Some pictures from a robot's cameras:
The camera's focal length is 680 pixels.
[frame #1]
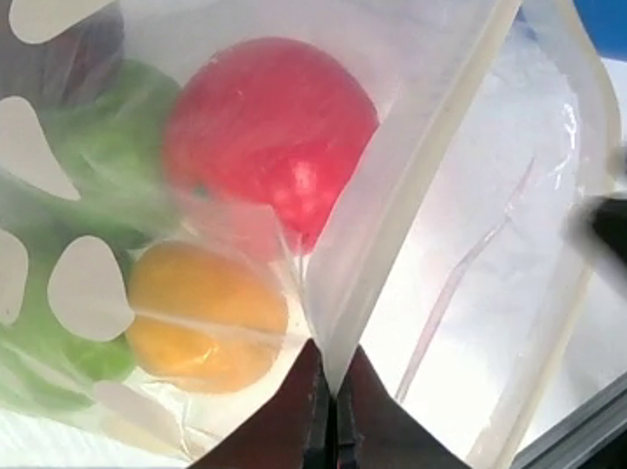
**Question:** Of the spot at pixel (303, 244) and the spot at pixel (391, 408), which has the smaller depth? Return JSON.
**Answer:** {"value": "spot at pixel (391, 408)"}

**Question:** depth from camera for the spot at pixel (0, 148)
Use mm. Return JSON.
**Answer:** {"value_mm": 267}

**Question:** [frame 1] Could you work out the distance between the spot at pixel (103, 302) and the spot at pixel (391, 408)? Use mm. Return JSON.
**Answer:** {"value_mm": 176}

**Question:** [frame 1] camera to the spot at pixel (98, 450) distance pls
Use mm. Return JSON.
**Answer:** {"value_mm": 355}

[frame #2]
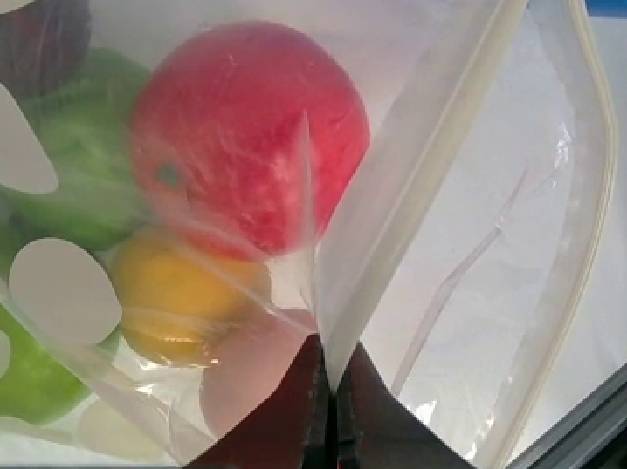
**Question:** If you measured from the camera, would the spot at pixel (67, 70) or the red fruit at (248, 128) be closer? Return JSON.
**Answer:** {"value": "red fruit at (248, 128)"}

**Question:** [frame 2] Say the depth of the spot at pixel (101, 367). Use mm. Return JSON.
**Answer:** {"value_mm": 257}

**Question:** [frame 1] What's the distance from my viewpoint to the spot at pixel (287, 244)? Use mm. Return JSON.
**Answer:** {"value_mm": 239}

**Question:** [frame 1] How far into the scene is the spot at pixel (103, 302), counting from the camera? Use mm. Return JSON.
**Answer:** {"value_mm": 251}

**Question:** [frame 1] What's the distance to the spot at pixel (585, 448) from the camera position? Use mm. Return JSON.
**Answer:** {"value_mm": 529}

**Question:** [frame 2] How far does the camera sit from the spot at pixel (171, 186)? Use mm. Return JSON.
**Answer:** {"value_mm": 234}

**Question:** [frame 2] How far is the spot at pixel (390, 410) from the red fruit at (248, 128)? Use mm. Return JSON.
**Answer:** {"value_mm": 136}

